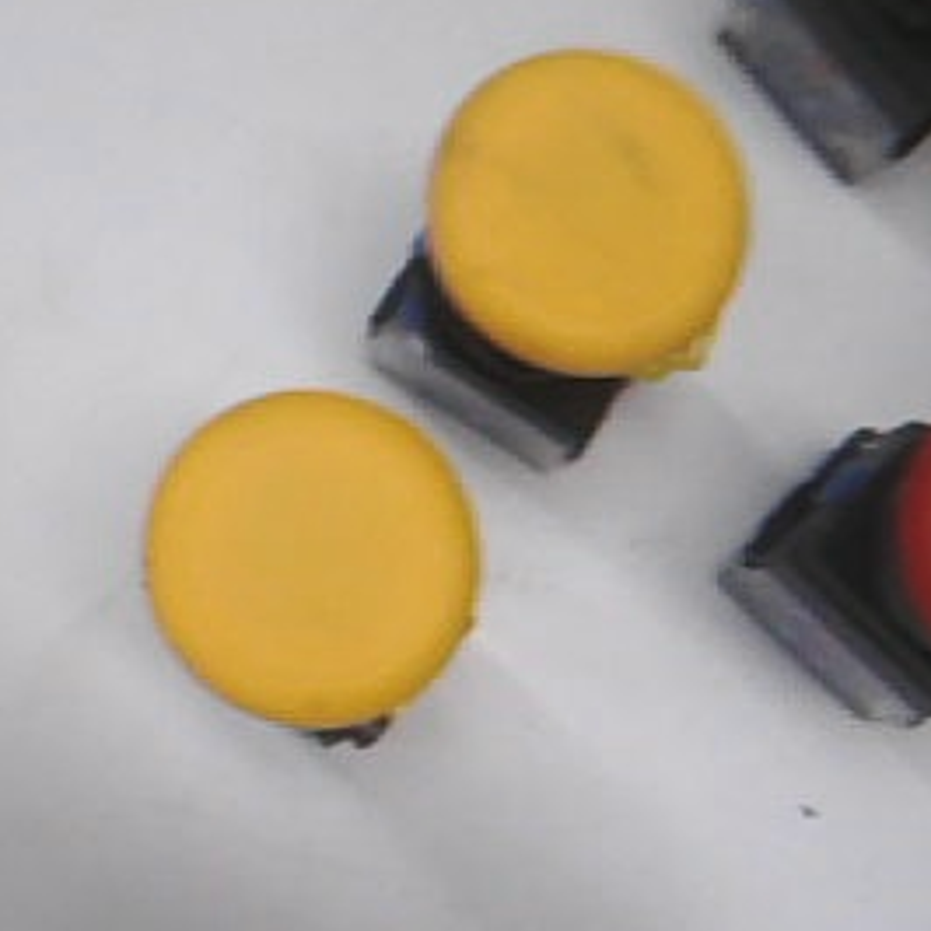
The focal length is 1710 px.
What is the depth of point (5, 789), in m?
0.26
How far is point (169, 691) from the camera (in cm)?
26.1
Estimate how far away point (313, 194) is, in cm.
26.8
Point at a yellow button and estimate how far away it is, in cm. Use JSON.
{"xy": [586, 208], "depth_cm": 19.8}
